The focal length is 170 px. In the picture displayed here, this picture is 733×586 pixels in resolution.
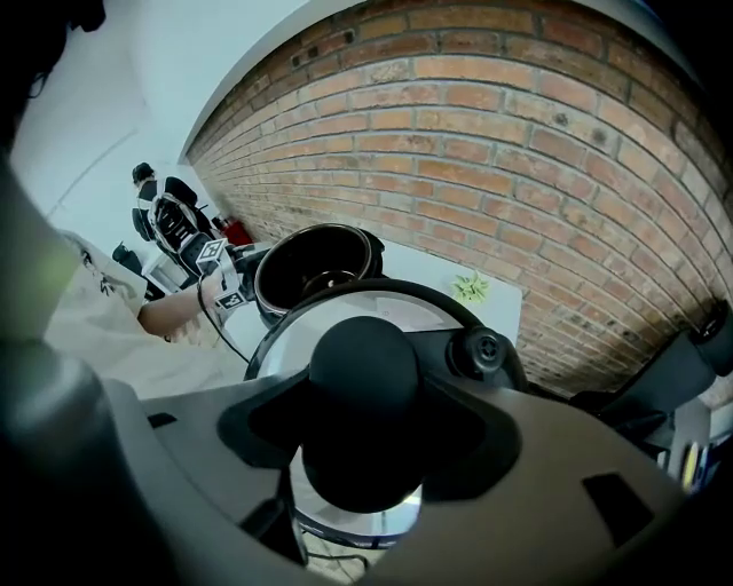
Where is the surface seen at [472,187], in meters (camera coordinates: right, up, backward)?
(0.249, 0.235, -0.339)

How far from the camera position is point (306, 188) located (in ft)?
2.144

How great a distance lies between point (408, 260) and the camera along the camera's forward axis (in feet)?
1.818

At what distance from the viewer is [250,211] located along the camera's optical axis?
3.811 ft

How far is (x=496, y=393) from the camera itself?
0.061 m

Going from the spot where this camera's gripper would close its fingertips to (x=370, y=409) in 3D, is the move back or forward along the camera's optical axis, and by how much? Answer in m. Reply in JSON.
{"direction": "back", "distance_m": 0.027}

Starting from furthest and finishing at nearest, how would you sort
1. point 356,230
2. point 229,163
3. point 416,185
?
point 229,163 → point 416,185 → point 356,230

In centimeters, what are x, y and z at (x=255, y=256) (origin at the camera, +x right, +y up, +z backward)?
(-23.9, 6.4, -33.5)

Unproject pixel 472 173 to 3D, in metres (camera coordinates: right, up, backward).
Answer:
(0.239, 0.256, -0.315)

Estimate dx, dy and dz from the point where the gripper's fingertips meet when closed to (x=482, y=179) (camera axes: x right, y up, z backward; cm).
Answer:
(26.9, 29.6, -20.5)

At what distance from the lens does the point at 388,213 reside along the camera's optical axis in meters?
0.535

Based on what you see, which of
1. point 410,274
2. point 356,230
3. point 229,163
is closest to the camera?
point 356,230

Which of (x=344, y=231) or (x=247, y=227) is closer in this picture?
(x=344, y=231)

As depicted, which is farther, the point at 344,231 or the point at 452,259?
the point at 452,259

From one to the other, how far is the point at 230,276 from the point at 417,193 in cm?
49.3

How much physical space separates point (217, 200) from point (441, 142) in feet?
7.628

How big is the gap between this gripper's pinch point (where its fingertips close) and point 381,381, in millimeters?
27

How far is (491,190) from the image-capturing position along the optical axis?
317 millimetres

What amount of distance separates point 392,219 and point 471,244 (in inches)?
10.15

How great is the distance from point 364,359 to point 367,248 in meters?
0.227

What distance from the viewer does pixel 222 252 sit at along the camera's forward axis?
0.299 metres

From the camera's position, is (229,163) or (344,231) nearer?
(344,231)

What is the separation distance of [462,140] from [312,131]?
1.475ft

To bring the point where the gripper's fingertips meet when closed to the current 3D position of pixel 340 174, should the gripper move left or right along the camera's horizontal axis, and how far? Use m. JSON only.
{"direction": "left", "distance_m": 0.079}

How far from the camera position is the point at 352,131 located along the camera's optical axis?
38.1 centimetres

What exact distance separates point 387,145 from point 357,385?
50.7 cm

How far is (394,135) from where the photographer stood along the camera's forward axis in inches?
13.48
